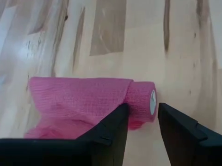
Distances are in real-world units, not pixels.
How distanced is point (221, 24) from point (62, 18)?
0.228 meters

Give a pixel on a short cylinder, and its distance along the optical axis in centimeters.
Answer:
[140, 102], 10.6 centimeters

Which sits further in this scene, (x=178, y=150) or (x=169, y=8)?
(x=169, y=8)

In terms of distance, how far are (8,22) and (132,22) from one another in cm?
26.7

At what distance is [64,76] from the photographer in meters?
0.210

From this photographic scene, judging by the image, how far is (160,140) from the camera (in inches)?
5.19

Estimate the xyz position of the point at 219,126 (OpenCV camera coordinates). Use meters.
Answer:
(0.091, 0.037, 0.115)

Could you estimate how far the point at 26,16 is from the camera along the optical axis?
0.297 metres

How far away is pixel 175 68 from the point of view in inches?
5.83

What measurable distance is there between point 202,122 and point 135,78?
77mm

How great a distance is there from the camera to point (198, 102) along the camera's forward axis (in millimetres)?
128

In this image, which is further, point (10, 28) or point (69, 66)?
point (10, 28)

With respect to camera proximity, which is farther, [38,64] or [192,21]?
[38,64]

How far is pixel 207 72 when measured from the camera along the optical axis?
133mm

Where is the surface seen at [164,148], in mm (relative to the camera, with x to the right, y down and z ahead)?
(48, 59, 128)

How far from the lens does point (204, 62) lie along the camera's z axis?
0.451 feet

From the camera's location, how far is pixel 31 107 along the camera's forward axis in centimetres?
21.7

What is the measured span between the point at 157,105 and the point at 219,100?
0.054m
